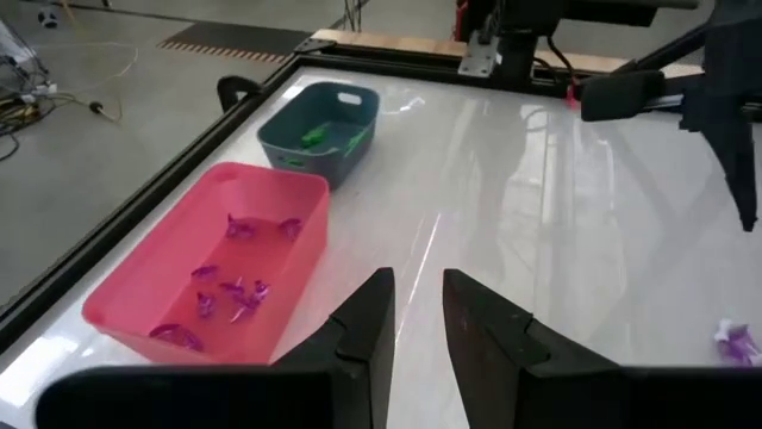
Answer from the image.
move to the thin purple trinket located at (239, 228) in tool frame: Left by 16.1 cm, then down by 9.0 cm, then forward by 27.4 cm.
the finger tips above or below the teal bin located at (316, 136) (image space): Below.
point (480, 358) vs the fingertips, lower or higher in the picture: Lower.
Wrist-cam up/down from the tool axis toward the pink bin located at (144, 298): Down.
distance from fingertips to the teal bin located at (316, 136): 42.7 cm.
